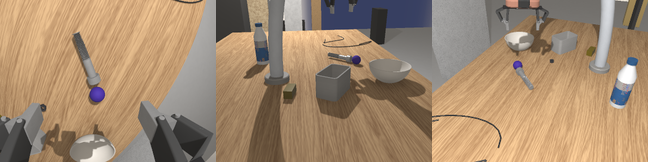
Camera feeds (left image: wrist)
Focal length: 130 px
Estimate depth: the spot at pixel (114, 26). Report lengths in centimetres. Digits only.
28.5
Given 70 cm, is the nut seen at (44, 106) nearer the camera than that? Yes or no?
Yes
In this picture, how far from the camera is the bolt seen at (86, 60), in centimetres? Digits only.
28.1
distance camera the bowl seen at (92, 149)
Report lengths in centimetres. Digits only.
42.7
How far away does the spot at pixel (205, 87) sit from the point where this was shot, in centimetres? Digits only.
130.2
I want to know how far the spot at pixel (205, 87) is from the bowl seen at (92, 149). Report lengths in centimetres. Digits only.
155.3
